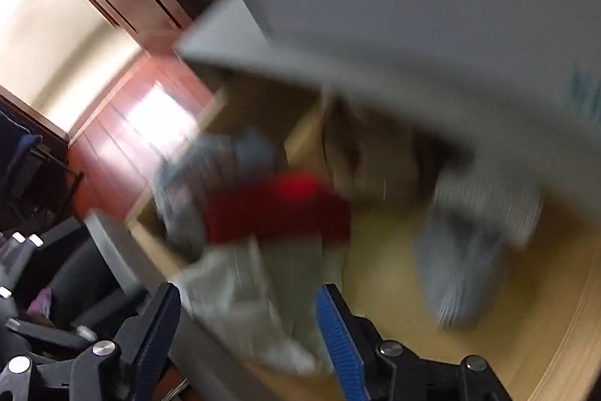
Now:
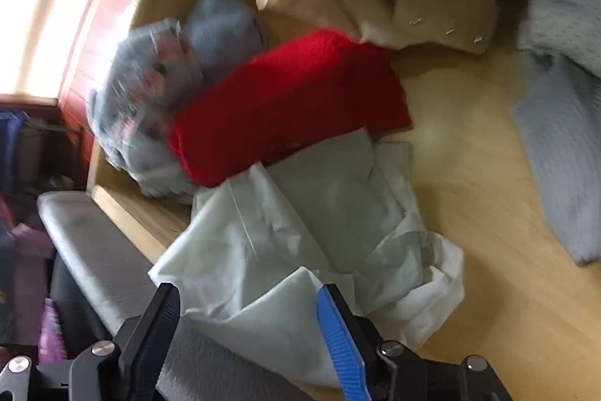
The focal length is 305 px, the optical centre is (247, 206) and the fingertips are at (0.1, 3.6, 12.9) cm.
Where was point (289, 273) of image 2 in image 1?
[258, 302]
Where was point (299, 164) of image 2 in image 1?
[277, 248]
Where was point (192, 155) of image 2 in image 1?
[218, 222]
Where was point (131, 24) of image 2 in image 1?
[202, 127]
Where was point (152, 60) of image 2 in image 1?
[216, 162]
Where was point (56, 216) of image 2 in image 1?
[105, 229]
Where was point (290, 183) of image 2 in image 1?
[268, 257]
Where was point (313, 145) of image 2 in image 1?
[290, 236]
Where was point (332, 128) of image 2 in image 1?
[304, 228]
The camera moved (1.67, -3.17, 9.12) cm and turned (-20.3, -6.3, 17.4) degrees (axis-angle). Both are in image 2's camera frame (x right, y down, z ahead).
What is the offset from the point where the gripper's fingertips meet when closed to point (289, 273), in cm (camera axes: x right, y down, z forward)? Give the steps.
Match in image 1: (258, 302)
Lens distortion: too large to triangulate
Depth ≈ 11.6 cm
Right of the camera = (x - centre x) * depth / focal length = (289 - 247) * 11.6 / 305 = 1.6 cm
Down from the camera = (y - centre y) * depth / focal length = (273 - 206) * 11.6 / 305 = 2.5 cm
Offset = (right, down, depth) - fingertips = (1.6, 2.5, 11.6) - (0.1, 3.6, 12.9) = (1.5, -1.1, -1.3) cm
Is that point where the fingertips would close? maybe
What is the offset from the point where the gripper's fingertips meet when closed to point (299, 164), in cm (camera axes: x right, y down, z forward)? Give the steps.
Match in image 1: (277, 248)
Lens distortion: too large to triangulate
Depth ≈ 13.7 cm
Right of the camera = (x - centre x) * depth / focal length = (299 - 247) * 13.7 / 305 = 2.3 cm
Down from the camera = (y - centre y) * depth / focal length = (164 - 206) * 13.7 / 305 = -1.9 cm
Offset = (right, down, depth) - fingertips = (2.3, -1.9, 13.7) - (0.1, 3.6, 12.9) = (2.2, -5.5, 0.8) cm
Is that point where the fingertips would close? no
